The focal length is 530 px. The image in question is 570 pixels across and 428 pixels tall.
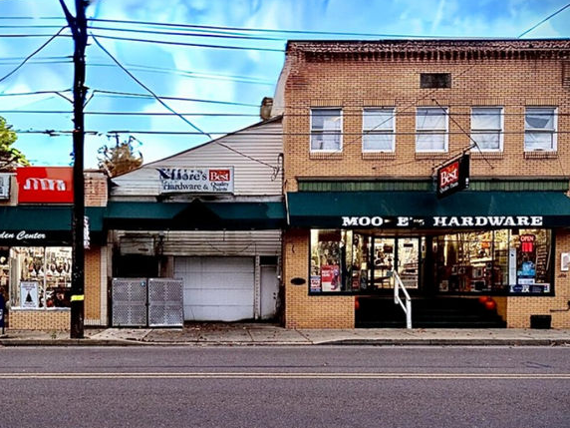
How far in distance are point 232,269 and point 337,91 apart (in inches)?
264

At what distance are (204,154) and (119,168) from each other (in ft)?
89.4

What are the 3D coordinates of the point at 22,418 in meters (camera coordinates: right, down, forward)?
(-3.22, 2.50, 6.18)

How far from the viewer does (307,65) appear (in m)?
16.7

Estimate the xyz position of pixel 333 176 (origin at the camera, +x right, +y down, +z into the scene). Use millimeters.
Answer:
(1465, -1163, 16678)

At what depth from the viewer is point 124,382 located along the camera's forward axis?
8.22m

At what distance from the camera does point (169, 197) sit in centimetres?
1659

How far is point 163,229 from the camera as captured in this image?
16.1 meters

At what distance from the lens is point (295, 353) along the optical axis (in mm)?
11776

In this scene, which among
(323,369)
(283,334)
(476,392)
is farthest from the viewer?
(283,334)

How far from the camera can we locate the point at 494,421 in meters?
6.61

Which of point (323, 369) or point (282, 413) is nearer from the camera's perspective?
point (282, 413)

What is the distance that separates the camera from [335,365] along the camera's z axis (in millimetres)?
10175

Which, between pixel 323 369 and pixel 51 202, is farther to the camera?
pixel 51 202

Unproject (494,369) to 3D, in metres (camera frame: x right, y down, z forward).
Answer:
(3.85, 2.88, 10.07)

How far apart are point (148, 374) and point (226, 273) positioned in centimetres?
901

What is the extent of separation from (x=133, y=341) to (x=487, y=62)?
1337cm

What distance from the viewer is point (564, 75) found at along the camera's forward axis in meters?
17.2

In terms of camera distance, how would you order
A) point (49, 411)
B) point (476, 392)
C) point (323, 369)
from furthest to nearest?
point (323, 369)
point (476, 392)
point (49, 411)

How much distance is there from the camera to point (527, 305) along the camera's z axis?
16754mm

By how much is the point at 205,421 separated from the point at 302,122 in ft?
38.7

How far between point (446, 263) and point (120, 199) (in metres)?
11.1
